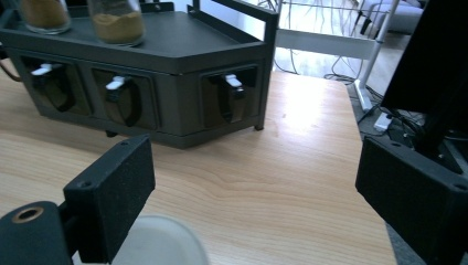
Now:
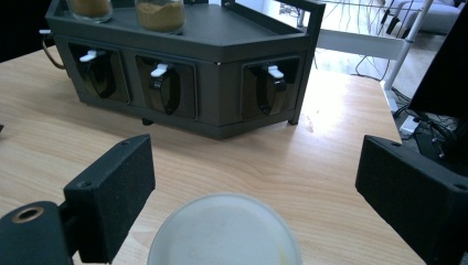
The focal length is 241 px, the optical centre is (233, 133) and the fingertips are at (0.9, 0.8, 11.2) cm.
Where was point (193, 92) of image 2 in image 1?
[153, 103]
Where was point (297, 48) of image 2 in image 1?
[255, 56]
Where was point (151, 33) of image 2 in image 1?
[106, 46]
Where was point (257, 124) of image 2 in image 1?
[222, 131]
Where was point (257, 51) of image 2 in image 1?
[214, 61]
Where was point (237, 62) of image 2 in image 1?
[194, 72]
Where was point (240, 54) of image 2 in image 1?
[196, 65]
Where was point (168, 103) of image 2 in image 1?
[130, 114]
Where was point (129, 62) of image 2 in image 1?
[86, 75]
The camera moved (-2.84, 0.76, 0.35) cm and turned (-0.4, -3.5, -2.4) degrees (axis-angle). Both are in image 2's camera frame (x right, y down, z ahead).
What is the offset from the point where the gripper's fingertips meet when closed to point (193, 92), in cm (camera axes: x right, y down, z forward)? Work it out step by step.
Match in image 1: (153, 103)
Lens distortion: small
With the camera's turn undone = (153, 103) rotated by (0.4, 3.5, 2.4) degrees = (170, 99)
Disparity in x = 170 - 193 = -23 px
Pixels from centre = 170 - 233 = -63 px
Depth = (focal length × move right - pixels from centre × move ahead) / disparity = (241 × (-2.84) - (-63) × 0.35) / (-23) = (-684.44 - (-22.05)) / (-23) = -662.39 / (-23) = 28.8 cm
Right of the camera = (x - centre x) × depth / focal length = (193 - 233) × 28.8 / 241 = -4.8 cm
Down from the camera = (y - centre y) × depth / focal length = (92 - 133) × 28.8 / 241 = -4.9 cm
From the fingertips = (right, down, depth) - fingertips = (-4.8, -4.9, 28.8) - (0.9, 0.8, 11.2) = (-5.7, -5.7, 17.6) cm
Would closing now pinch that exact spot? no
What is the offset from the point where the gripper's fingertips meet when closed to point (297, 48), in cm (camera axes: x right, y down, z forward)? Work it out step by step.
Match in image 1: (255, 56)
Lens distortion: small
With the camera's turn undone = (255, 56) rotated by (0.4, 3.5, 2.4) degrees = (273, 55)
Disparity in x = 273 - 297 = -24 px
Pixels from centre = 273 - 233 = 40 px
Depth = (focal length × move right - pixels from centre × move ahead) / disparity = (241 × (-2.84) - 40 × 0.35) / (-24) = (-684.44 - 14) / (-24) = -698.44 / (-24) = 29.1 cm
Right of the camera ≈ 7.8 cm
Down from the camera ≈ -10.4 cm
From the fingertips = (right, down, depth) - fingertips = (7.8, -10.4, 29.1) - (0.9, 0.8, 11.2) = (6.9, -11.2, 17.9) cm
Would closing now pinch that exact spot? no
